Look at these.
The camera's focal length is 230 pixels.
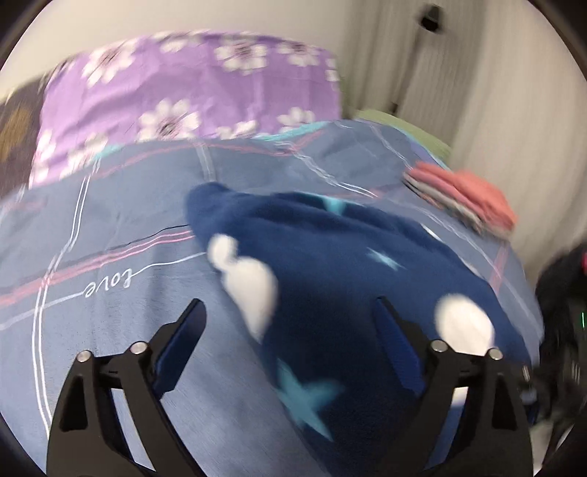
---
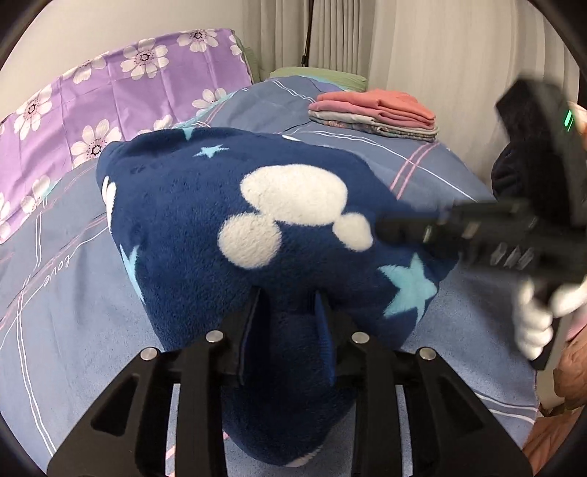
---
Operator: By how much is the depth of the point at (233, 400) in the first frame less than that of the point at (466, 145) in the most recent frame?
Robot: 60.4cm
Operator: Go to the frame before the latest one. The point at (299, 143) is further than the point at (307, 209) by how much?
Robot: 49.0cm
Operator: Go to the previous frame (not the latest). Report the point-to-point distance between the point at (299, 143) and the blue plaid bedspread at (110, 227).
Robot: 58.2cm
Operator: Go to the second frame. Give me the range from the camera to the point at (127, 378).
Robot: 4.7cm
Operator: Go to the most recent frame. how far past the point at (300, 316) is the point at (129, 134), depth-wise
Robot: 55.1cm
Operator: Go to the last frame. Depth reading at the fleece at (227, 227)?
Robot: 11.5cm
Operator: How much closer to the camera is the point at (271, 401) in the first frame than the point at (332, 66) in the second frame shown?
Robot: 78.7cm
